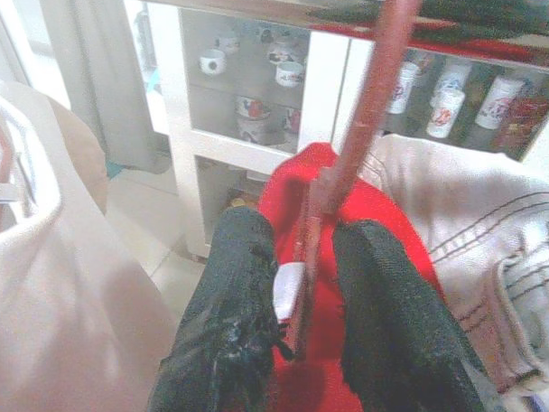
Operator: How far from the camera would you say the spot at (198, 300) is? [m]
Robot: 0.064
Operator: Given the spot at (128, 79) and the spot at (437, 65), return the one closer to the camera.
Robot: spot at (437, 65)
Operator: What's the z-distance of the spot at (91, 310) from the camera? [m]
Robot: 0.257
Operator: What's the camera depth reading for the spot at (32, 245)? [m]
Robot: 0.191
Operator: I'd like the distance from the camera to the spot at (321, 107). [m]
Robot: 0.627
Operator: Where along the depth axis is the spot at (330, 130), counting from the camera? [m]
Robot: 0.646
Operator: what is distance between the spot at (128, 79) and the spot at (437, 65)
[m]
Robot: 0.840
